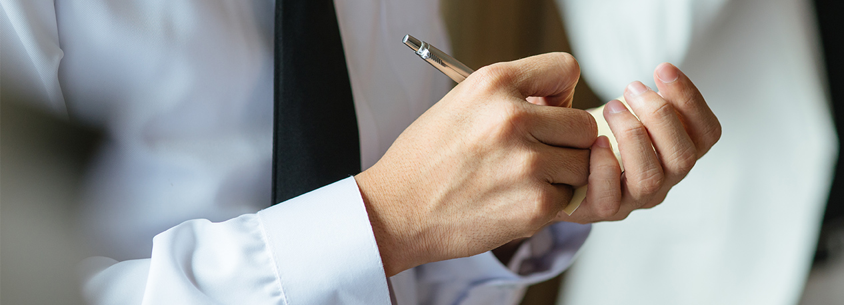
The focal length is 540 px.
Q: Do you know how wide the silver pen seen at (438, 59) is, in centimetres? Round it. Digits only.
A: 1
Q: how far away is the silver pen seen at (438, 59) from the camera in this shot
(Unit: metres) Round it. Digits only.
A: 0.30
